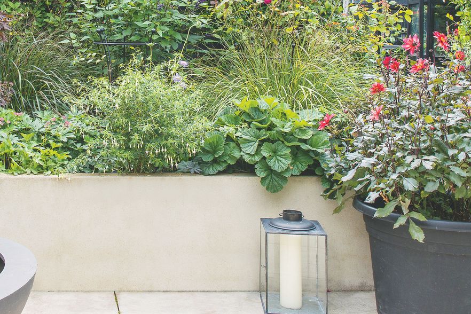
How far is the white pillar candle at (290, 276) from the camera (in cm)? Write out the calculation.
Edge pixels: (290, 234), (291, 309)
Real size ≈ 33.7 cm
Size in pixels = √((291 − 290)² + (309 − 234)²) = 75 px
Focal length ≈ 530 px
Distance = focal length × real size / size in pixels = 530 × 33.7 / 75 = 238.1 cm
